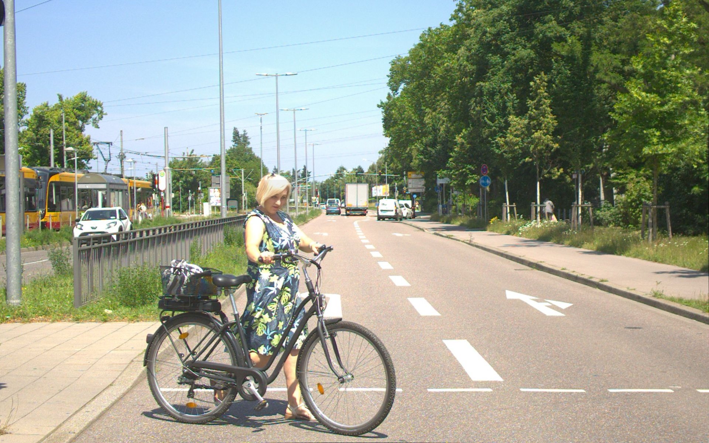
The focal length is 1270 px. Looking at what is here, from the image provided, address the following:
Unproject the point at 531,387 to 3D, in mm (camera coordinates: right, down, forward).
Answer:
(1453, 1371, 10229)

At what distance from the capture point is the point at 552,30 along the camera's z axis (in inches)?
2305

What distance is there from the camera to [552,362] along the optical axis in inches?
466

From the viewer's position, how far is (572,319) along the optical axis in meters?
16.2

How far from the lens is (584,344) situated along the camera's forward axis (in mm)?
13308

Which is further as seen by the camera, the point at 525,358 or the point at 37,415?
the point at 525,358

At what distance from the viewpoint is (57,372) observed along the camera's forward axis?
10.5m

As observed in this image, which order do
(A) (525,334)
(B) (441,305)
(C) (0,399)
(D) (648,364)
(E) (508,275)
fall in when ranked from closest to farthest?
(C) (0,399) < (D) (648,364) < (A) (525,334) < (B) (441,305) < (E) (508,275)

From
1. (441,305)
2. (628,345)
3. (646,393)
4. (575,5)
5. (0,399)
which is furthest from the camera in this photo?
(575,5)

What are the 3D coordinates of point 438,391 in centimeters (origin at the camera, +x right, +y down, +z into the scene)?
(69, 139, 1013)

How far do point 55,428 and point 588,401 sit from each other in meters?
3.97

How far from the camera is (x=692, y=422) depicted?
8.72 metres

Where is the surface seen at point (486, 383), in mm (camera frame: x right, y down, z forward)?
(1112, 1371, 10474)

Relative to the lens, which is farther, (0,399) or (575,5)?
(575,5)

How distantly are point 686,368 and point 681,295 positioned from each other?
287 inches

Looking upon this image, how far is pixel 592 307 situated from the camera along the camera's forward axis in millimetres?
18031

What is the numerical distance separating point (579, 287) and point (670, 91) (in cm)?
1058

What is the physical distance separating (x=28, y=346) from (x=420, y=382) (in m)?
4.09

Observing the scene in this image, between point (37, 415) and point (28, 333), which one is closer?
point (37, 415)

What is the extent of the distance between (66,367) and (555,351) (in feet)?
16.0

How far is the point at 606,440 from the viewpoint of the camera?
8033 millimetres

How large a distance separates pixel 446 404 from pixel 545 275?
55.4ft

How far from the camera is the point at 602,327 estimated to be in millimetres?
15162
